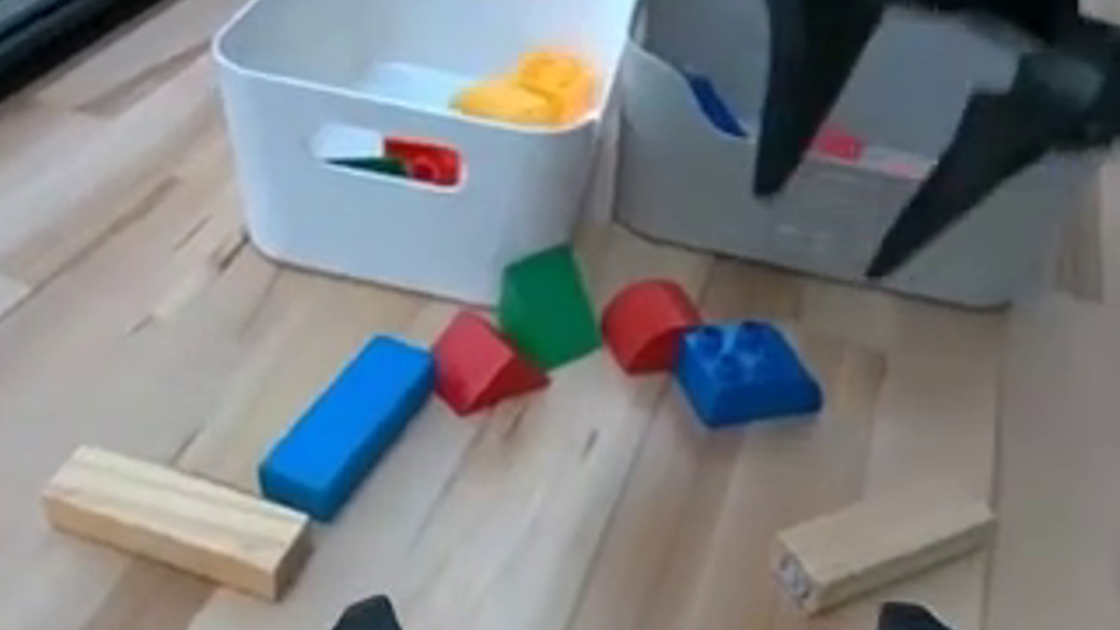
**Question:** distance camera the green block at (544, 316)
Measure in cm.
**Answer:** 41.8cm

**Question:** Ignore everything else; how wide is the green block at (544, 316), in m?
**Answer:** 0.034m

